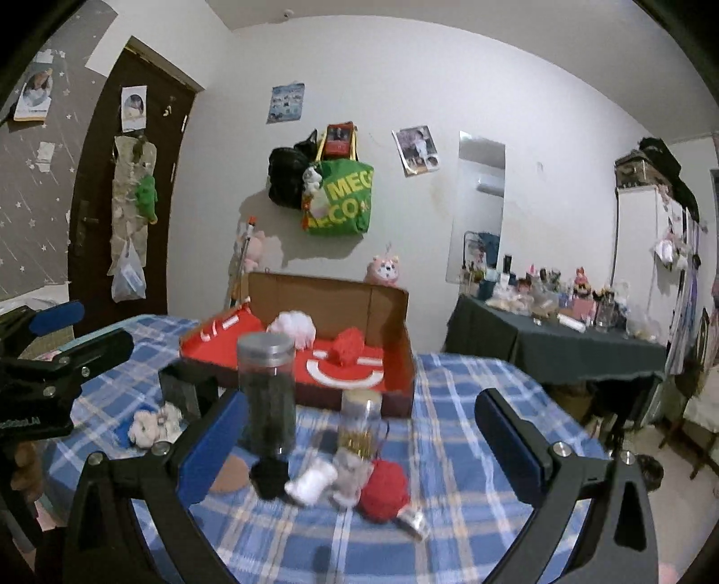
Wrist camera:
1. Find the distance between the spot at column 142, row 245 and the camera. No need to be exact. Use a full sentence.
From where the picture was taken, the spot at column 142, row 245 is about 118 cm away.
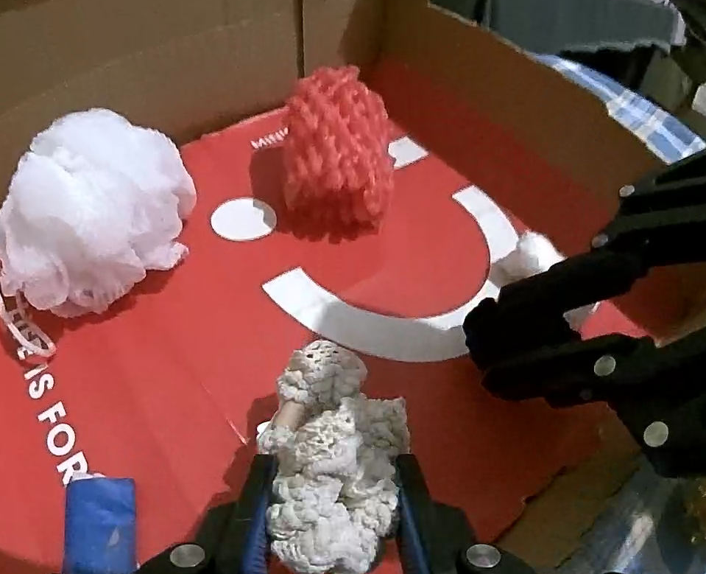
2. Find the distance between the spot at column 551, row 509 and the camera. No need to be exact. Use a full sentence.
From where the picture was taken, the spot at column 551, row 509 is about 12 cm away.
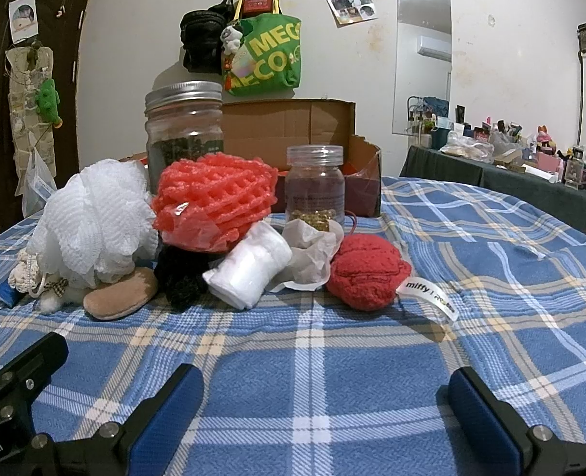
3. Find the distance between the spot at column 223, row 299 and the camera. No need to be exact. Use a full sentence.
From where the picture was taken, the spot at column 223, row 299 is about 15 cm away.
